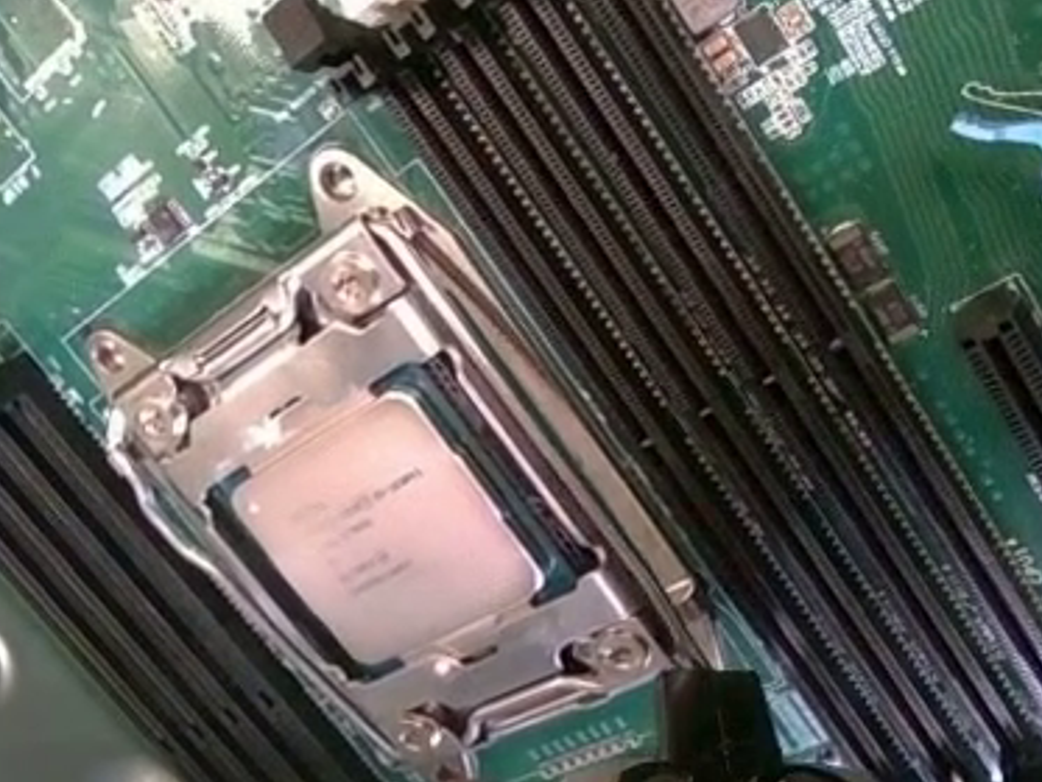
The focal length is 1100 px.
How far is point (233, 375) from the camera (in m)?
0.17
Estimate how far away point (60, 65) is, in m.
0.16
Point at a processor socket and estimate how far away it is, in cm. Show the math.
Location: (356, 448)
Endpoints: (243, 302), (558, 712)
Apparent size = √((558 − 243)² + (712 − 302)²) = 517 px
True size ≈ 8.2 cm
Depth = focal length × true size / apparent size = 1100 × 8.2 / 517 = 17.4 cm
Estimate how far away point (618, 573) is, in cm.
16.6
